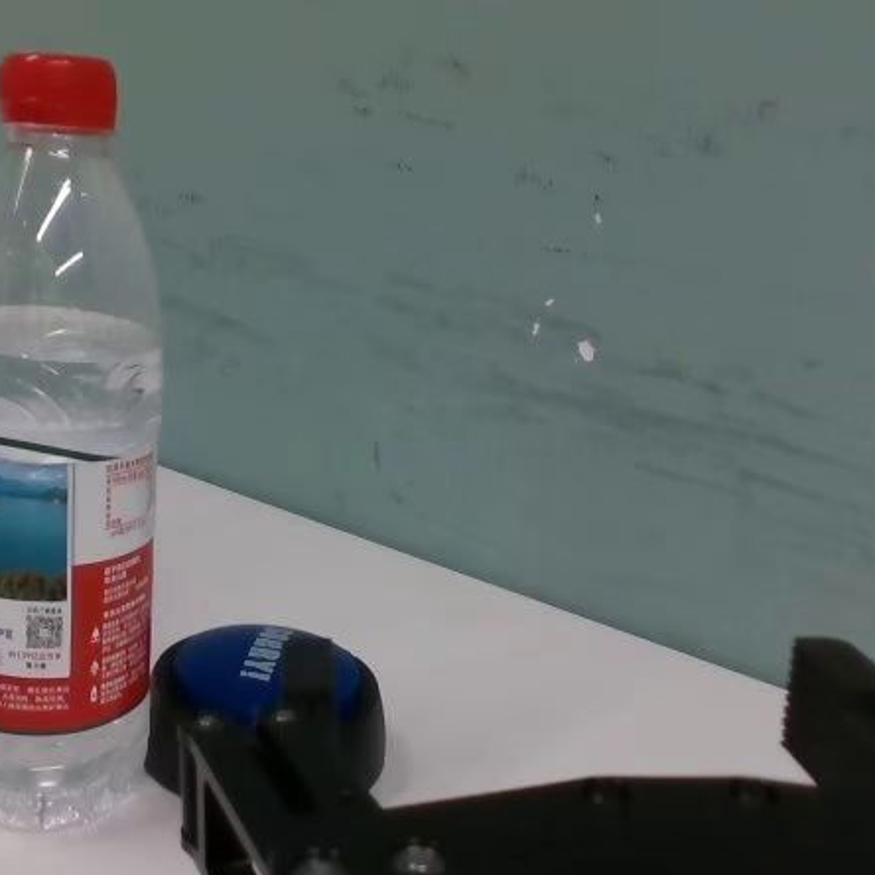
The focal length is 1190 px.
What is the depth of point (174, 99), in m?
0.668
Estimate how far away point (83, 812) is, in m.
0.366
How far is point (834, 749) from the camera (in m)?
0.159
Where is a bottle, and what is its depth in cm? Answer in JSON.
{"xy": [52, 314], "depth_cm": 32.1}
